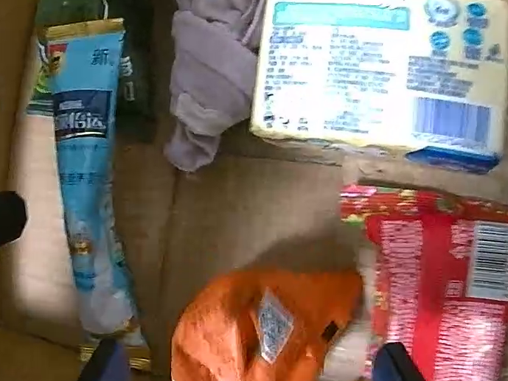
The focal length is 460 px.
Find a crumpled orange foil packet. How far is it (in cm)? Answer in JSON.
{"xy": [253, 350], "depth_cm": 16.1}
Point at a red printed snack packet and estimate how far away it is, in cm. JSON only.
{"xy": [444, 298], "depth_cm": 16.1}
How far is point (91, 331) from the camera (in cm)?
22.6
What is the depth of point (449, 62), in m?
0.14
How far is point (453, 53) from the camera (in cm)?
13.9
